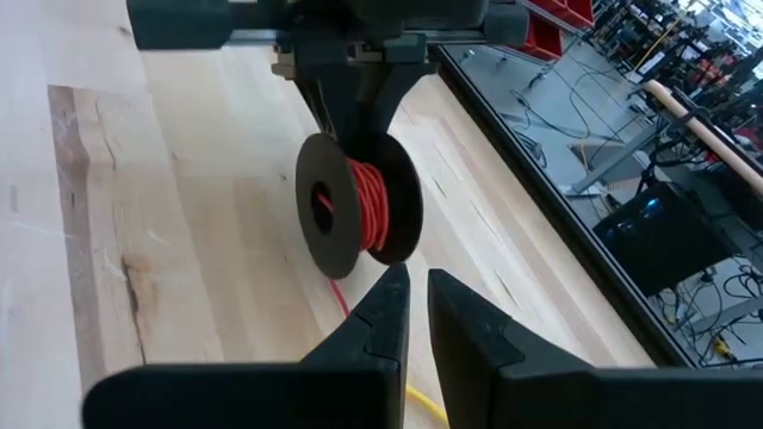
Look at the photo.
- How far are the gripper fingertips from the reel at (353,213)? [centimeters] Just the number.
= 6.3
